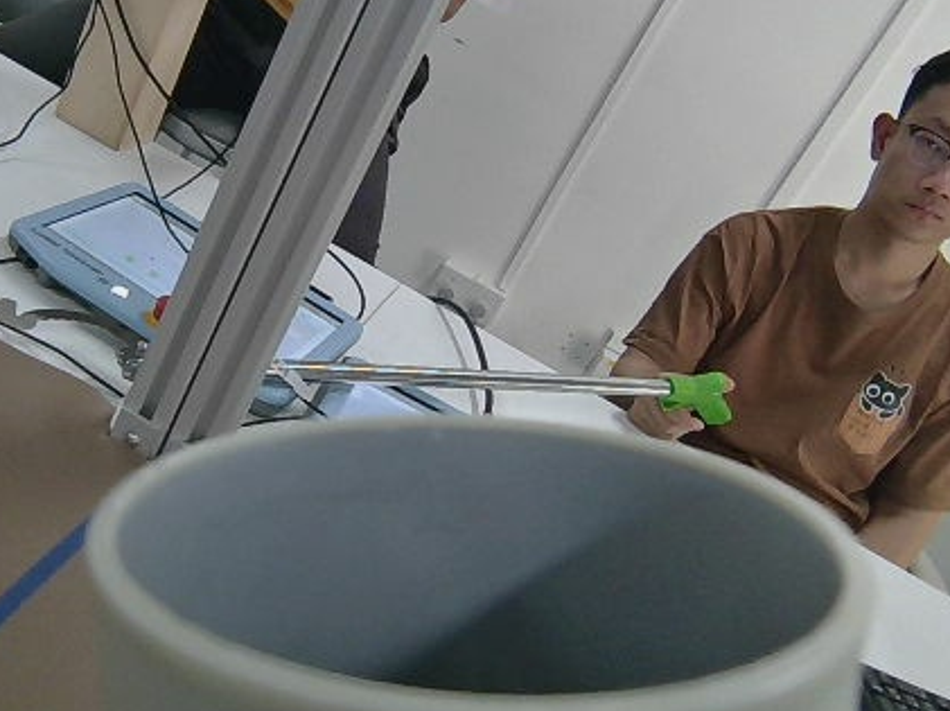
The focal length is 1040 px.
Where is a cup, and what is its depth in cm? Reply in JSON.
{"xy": [423, 633], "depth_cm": 15.5}
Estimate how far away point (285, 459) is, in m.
0.15
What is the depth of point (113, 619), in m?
0.10
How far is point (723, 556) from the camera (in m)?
0.13
